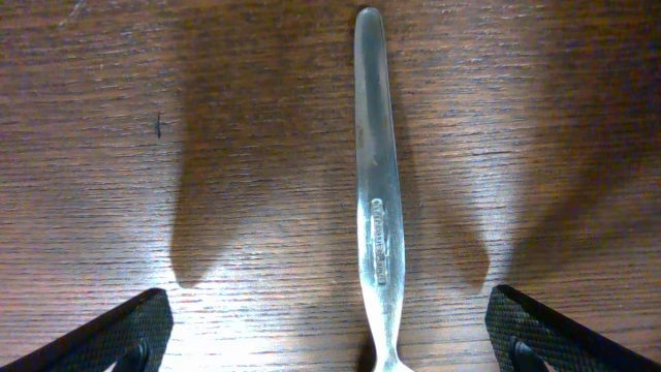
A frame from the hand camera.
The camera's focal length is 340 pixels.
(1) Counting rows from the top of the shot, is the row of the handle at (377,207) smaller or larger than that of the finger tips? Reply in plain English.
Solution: The row number is smaller for the handle at (377,207).
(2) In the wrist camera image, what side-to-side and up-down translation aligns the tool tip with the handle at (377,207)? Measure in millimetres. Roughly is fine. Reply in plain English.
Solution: The lateral and vertical move bringing the gripper in line with the handle at (377,207) is 13 millimetres to the right and 31 millimetres up.
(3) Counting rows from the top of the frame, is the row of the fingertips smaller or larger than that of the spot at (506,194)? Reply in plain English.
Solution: The row number is larger for the fingertips.
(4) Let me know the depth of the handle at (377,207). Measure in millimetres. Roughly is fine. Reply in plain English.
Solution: The handle at (377,207) sits 84 millimetres from the camera.
